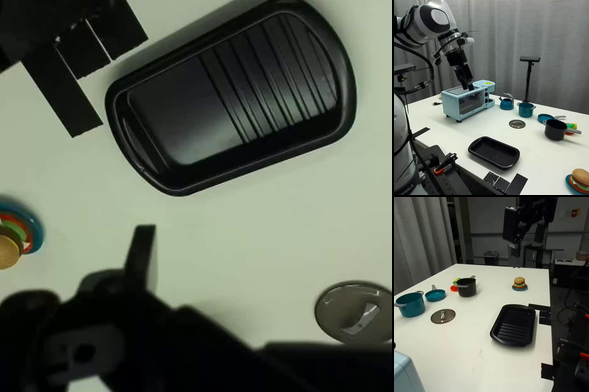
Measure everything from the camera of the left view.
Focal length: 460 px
Of the two, the teal saucer at (37, 233) and the ribbed black roasting pan at (237, 95), the one nearest the camera is the ribbed black roasting pan.
The width across the ribbed black roasting pan at (237, 95) works out to 15.3 cm.
Tip to tip, the ribbed black roasting pan at (237, 95) measures about 25.7 cm.
